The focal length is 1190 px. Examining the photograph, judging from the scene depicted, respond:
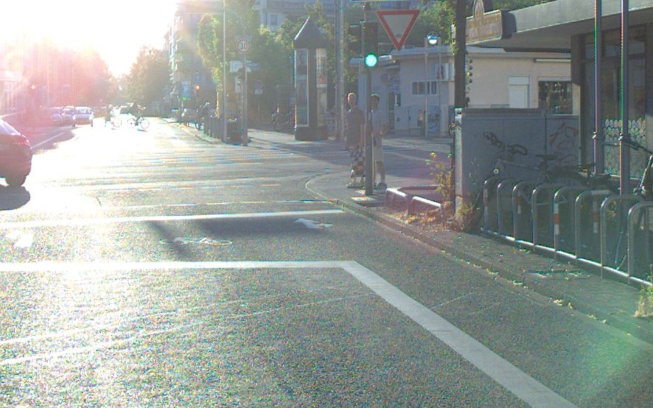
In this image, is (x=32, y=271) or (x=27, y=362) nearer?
(x=27, y=362)

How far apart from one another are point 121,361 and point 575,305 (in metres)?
4.15

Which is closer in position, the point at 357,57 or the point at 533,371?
the point at 533,371

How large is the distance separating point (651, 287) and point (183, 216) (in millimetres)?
9506

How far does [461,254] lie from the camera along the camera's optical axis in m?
13.5

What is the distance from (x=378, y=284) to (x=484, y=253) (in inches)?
85.3

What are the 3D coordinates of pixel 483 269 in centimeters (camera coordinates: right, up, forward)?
(160, -63, 1219)

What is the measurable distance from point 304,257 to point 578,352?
5392mm

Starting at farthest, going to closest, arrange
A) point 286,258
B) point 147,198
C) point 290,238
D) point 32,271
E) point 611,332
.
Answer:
1. point 147,198
2. point 290,238
3. point 286,258
4. point 32,271
5. point 611,332

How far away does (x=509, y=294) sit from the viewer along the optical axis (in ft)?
34.6

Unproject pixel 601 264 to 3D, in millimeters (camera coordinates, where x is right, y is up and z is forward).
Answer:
(2569, -537, 11190)

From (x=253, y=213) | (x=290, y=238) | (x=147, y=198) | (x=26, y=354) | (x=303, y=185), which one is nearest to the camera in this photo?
(x=26, y=354)

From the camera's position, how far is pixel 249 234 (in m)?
15.3

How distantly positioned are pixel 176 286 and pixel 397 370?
12.9 feet

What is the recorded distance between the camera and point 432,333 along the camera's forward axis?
8523 mm

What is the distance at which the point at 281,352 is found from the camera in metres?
7.97

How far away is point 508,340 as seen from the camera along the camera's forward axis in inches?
329

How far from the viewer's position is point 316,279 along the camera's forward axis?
11.4 m

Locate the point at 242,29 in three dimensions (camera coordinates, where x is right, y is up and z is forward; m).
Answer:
(-4.13, 8.14, 57.91)

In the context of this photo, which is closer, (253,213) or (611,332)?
(611,332)

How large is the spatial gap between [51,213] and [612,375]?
12221mm

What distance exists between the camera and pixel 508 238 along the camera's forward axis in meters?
13.9

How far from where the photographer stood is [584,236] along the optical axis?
564 inches
